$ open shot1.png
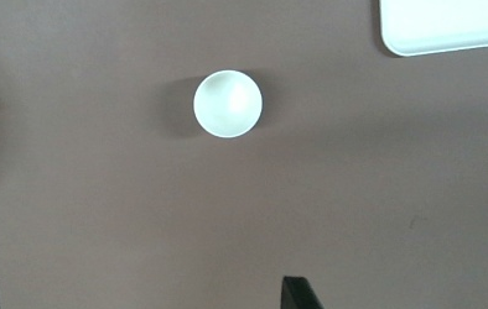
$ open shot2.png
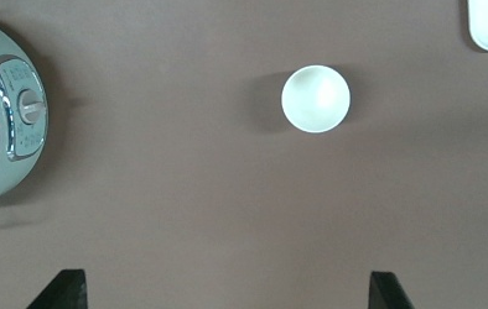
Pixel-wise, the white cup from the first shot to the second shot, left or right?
Right
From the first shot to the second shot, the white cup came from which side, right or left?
Left
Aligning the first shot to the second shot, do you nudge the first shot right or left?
Right
